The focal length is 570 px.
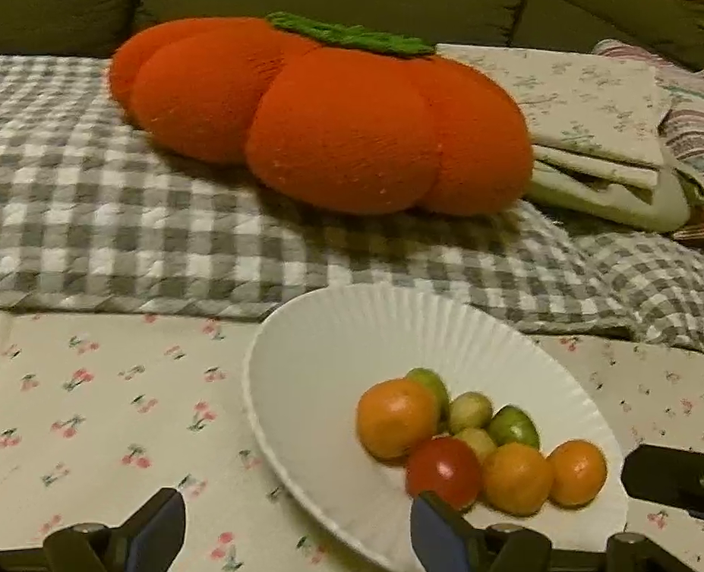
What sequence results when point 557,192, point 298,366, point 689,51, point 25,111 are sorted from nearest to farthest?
1. point 298,366
2. point 25,111
3. point 557,192
4. point 689,51

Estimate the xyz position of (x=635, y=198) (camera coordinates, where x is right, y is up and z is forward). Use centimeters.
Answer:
(31.7, 10.6, 57.5)

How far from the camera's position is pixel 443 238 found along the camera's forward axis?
42.5cm

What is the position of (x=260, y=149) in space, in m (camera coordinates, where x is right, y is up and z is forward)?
(-0.055, 0.085, 0.338)

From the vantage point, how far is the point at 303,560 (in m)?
0.22

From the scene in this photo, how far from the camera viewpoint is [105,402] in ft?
0.88

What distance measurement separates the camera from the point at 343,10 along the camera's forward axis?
0.76 metres

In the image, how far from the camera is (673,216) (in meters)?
0.58

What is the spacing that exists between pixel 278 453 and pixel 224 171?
0.782 ft

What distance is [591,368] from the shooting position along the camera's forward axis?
15.54 inches

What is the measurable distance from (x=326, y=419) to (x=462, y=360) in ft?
0.35

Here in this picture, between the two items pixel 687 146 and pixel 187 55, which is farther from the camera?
pixel 687 146

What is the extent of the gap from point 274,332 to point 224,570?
4.72 inches

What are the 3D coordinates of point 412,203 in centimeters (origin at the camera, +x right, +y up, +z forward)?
(4.1, 5.7, 38.2)

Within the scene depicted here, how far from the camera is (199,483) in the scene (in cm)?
23.7

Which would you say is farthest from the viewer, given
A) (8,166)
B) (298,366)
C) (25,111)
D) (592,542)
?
(25,111)

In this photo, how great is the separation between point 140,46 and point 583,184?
0.47 meters

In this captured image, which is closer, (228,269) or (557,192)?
(228,269)

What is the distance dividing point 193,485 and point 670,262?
0.54 meters

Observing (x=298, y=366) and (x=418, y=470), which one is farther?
(x=298, y=366)

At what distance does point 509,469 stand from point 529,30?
0.82 m

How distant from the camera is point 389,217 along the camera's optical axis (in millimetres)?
419

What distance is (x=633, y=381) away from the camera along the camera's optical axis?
405mm
